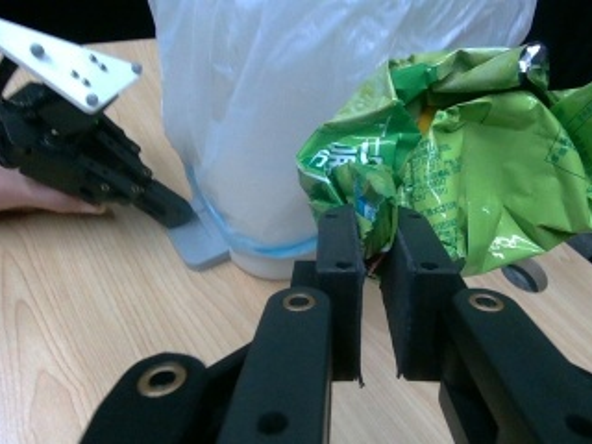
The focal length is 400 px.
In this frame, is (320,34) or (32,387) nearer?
(320,34)

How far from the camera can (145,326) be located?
298mm

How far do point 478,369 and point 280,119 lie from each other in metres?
0.160

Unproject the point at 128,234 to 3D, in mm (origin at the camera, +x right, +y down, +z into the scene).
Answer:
(-141, 10, 353)

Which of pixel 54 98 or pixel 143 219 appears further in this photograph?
pixel 143 219

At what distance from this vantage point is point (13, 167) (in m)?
0.283

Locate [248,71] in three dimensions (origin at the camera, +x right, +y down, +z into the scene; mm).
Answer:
(-21, -70, 189)

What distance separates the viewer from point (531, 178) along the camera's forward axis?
11.7 cm

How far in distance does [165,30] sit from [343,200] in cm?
15.4

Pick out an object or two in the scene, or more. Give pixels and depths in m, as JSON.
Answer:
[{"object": "green wrapper", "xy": [493, 158], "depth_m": 0.121}, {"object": "bag-lined bin", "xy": [289, 111], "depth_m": 0.193}]

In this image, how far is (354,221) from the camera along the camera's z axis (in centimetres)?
9.7

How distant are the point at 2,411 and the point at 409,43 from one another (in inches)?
11.96

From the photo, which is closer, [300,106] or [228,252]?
[300,106]

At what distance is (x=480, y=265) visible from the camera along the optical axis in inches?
4.60

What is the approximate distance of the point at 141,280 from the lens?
0.323m

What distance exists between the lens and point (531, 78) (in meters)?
0.111

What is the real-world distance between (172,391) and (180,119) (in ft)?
0.748

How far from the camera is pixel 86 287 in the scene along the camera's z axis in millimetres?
313
